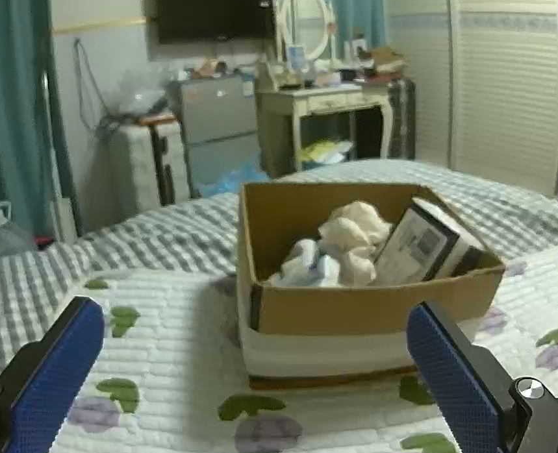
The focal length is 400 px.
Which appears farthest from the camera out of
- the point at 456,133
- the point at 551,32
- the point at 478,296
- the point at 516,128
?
the point at 456,133

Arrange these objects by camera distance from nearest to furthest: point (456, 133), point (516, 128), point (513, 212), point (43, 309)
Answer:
point (43, 309), point (513, 212), point (516, 128), point (456, 133)

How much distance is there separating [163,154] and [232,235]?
1330 mm

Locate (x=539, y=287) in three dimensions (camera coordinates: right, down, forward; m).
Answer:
(0.329, 0.083, 0.426)

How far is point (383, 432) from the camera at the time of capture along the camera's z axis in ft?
0.914

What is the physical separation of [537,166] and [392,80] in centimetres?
106.8

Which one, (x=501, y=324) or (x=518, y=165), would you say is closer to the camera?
(x=501, y=324)

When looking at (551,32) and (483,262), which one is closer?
(483,262)

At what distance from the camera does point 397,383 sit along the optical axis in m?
0.327

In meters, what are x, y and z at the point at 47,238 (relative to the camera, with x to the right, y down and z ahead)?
(-1.266, 0.088, 1.943)

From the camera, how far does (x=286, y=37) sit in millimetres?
2250

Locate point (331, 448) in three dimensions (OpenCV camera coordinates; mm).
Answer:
(42, 168, 269)

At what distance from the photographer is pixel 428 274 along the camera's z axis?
32.9cm

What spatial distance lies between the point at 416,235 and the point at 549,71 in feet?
7.119

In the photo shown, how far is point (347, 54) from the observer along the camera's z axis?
8.144 feet

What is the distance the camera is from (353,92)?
221.1 cm

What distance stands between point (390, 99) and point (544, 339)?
229.2 centimetres

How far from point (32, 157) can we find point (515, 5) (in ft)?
9.287

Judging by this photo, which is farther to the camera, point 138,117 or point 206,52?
point 206,52

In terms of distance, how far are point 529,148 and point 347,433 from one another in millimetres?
2357

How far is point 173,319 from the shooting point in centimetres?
38.4

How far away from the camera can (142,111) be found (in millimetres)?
1691

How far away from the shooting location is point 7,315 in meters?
0.355
